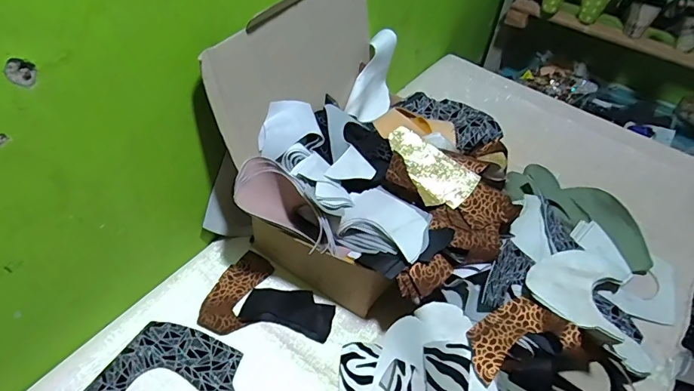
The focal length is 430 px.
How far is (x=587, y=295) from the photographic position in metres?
0.56

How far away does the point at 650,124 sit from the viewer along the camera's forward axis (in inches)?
36.62

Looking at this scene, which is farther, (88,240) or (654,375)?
(654,375)

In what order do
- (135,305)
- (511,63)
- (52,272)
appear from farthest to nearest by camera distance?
(511,63)
(135,305)
(52,272)

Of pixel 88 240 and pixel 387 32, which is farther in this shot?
pixel 387 32

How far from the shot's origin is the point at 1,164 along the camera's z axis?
350mm

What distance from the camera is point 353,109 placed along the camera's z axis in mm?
670

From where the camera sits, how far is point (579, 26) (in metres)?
0.95

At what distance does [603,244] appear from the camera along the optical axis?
25.47 inches

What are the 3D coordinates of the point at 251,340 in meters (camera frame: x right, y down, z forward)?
(-0.120, 0.183, 0.539)

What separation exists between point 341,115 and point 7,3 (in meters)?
0.41

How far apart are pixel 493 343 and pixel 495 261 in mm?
97

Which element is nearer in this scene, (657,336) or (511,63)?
(657,336)

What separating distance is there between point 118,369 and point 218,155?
28.0cm

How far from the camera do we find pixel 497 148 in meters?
0.63

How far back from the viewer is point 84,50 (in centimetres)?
35.9

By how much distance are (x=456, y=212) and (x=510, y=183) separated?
0.22 metres

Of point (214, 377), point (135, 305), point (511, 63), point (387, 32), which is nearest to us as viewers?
point (214, 377)

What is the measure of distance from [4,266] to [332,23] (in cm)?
47.0

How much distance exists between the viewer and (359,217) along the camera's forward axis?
20.72 inches

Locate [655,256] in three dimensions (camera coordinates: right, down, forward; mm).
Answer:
(470, 93, 653)

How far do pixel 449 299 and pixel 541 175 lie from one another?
32.0 centimetres

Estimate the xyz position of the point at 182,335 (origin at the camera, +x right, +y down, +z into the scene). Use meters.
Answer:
(-0.207, 0.176, 0.540)
